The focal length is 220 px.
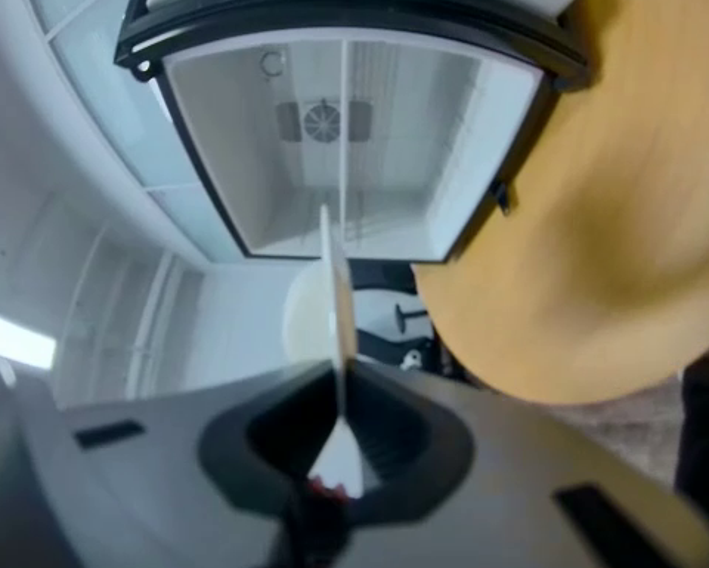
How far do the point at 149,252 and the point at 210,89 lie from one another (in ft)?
8.265

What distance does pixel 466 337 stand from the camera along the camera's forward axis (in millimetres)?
417

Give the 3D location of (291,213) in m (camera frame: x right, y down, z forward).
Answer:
(-0.143, -0.159, 0.475)

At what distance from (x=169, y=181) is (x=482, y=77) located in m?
1.574

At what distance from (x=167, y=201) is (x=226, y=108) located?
58.06 inches

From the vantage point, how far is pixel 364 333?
1.450m

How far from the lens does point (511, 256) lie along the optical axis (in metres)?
0.290

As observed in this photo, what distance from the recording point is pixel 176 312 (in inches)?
75.46

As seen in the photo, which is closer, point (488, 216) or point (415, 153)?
point (488, 216)

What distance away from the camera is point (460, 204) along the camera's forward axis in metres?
0.345

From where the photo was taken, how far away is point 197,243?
1684 millimetres

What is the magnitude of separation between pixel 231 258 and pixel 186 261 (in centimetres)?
56.9

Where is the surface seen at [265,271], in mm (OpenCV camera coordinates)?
(-881, -112, 2085)

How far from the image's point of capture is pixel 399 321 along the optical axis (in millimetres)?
1289

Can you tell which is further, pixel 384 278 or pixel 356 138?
pixel 384 278

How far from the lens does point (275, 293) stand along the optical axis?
2008 mm
